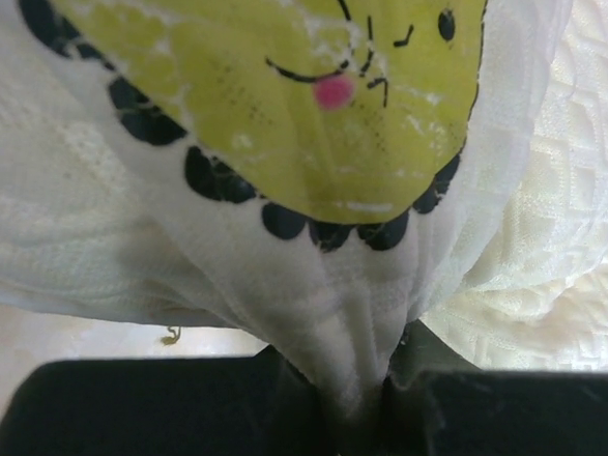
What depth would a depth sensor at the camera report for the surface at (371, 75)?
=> roughly 7cm
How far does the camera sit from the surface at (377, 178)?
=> roughly 8cm
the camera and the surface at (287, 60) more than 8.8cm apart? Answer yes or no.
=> no
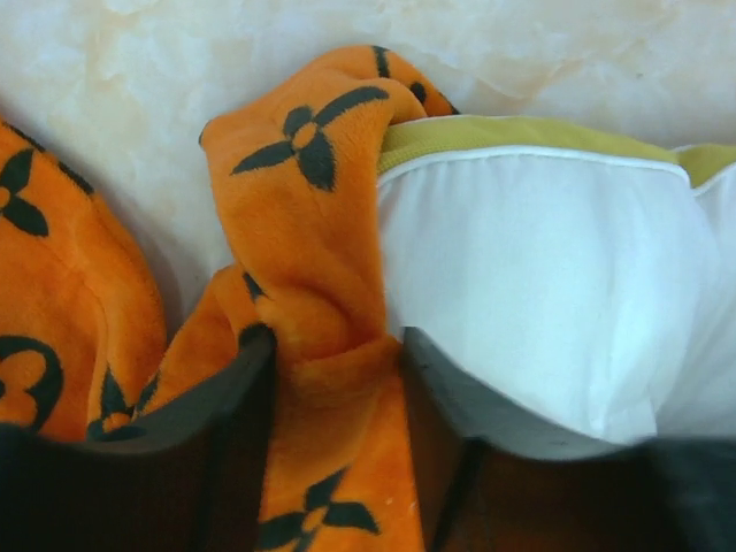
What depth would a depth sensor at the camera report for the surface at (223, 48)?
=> roughly 23cm
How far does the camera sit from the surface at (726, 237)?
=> roughly 21cm
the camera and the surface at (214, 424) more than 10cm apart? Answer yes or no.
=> no
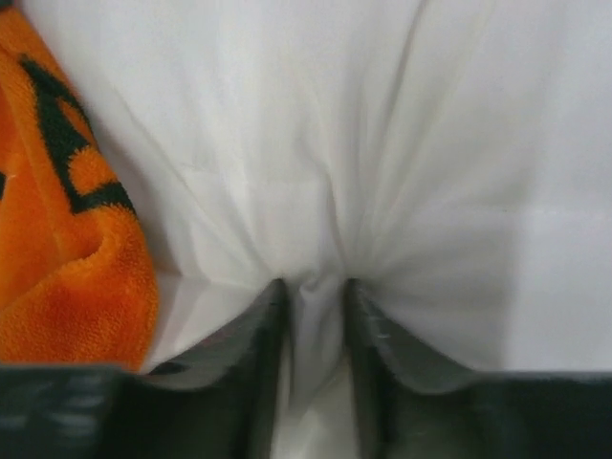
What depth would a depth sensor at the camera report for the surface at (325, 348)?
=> roughly 14cm
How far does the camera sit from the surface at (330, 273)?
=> roughly 14cm
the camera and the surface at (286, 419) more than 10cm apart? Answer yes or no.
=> yes
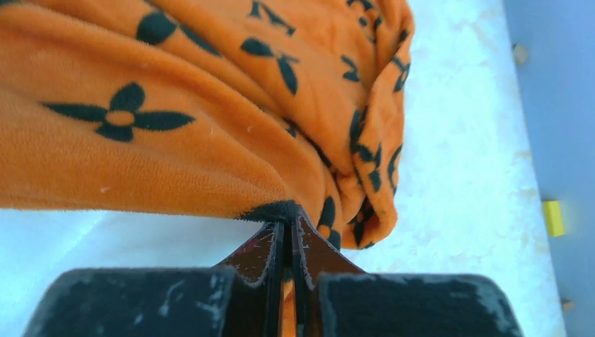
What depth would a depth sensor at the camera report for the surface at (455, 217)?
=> roughly 35cm
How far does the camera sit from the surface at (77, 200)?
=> roughly 13cm
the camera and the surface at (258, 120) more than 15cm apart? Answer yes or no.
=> yes
